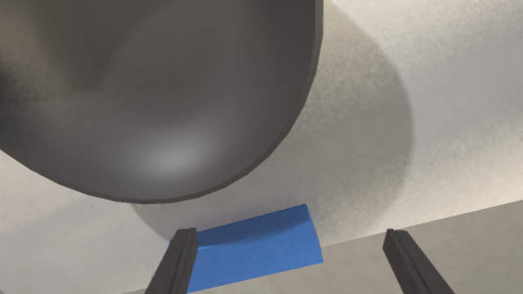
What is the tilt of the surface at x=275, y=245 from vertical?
90 degrees.
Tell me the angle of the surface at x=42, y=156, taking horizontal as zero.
66 degrees.
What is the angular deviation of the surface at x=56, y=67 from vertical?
61 degrees.
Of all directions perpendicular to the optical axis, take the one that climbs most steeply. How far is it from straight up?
64 degrees.
